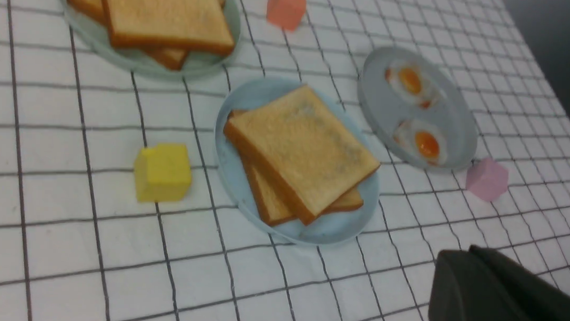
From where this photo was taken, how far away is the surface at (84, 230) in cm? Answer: About 35.1 cm.
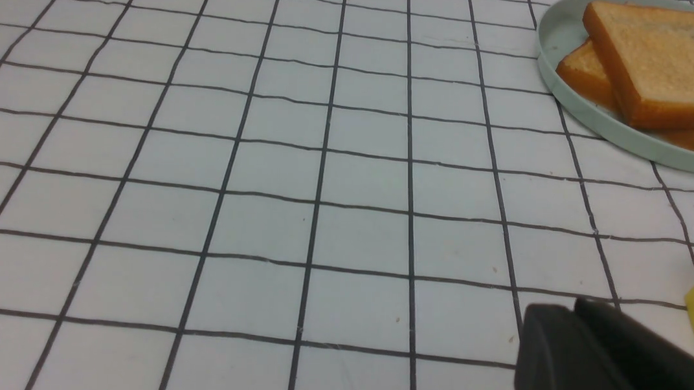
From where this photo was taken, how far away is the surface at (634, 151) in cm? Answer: About 34.4 cm.
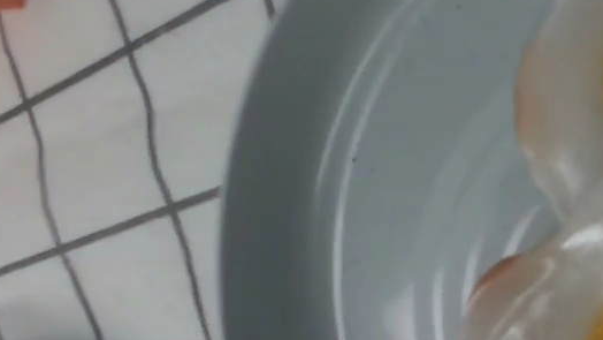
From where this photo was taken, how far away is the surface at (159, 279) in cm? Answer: About 26.2 cm.
